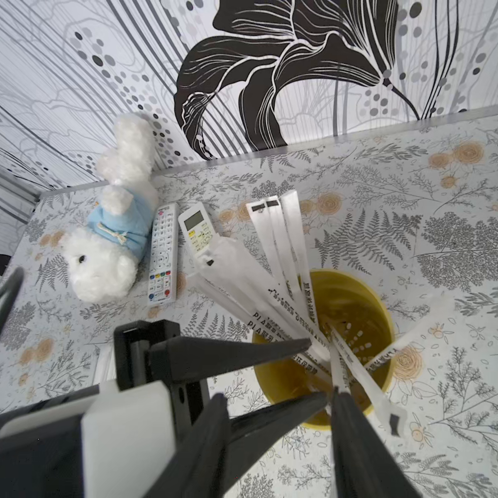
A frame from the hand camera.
Fingertips: closer than 80 mm to the storage container located at (368, 301)? Return a boolean.
Answer:
False
